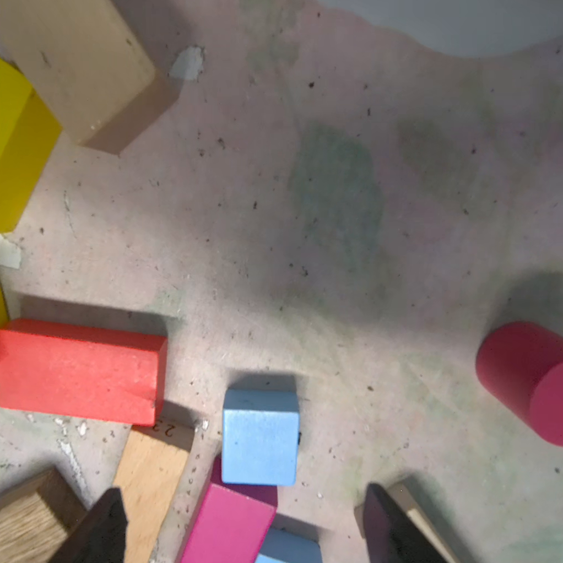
Tell me the horizontal and vertical moves to align the end effector with the magenta block at (x=236, y=509). Give it in mm. -> left: 1 mm / down: 49 mm
Where is the red block at (x=66, y=369) relative to my fingertips, in my own frame (mm)? -> left: 62 mm / up: 3 mm / forward: 45 mm
Looking at this photo, what's the depth of the blue cube at (x=261, y=416) (mm)? -> around 136 mm
What lateral offset separates the blue cube at (x=261, y=416) from the gripper's fingertips (mm)? -> right: 8 mm
how far do I still have to push forward to be even with the magenta block at (x=236, y=509)
Give it in mm. -> around 32 mm
